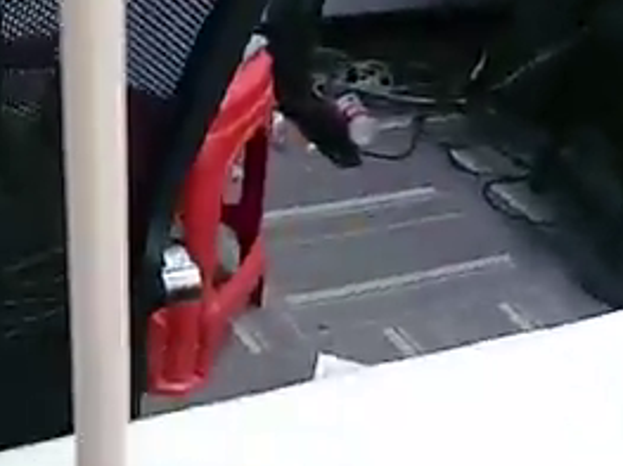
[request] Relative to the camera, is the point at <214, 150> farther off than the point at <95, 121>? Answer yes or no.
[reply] yes
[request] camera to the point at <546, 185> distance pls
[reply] 2.14m
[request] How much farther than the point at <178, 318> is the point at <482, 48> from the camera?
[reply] 1.26m
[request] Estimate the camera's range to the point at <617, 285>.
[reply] 1.91m
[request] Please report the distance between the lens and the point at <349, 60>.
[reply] 2.47m
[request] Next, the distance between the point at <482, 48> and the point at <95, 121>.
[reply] 2.58m
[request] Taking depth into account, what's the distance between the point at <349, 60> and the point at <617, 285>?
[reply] 0.85m
